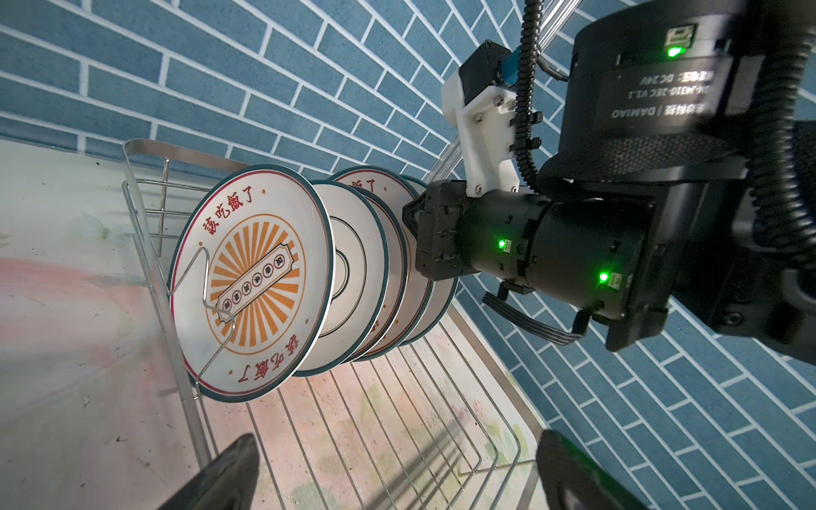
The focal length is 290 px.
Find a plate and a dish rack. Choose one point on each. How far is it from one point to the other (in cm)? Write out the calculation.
Plate: pixel (259, 222), depth ≈ 25.4 cm
Dish rack: pixel (392, 431), depth ≈ 34.5 cm
Gap across the image ≈ 24.8 cm
Depth gap = 34.5 - 25.4 = 9.1 cm
Total distance = √(gap across the image² + depth gap²) = √(24.8² + 9.1²) = 26.4 cm
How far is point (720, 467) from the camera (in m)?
0.48
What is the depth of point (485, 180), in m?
0.19
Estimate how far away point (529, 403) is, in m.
0.59
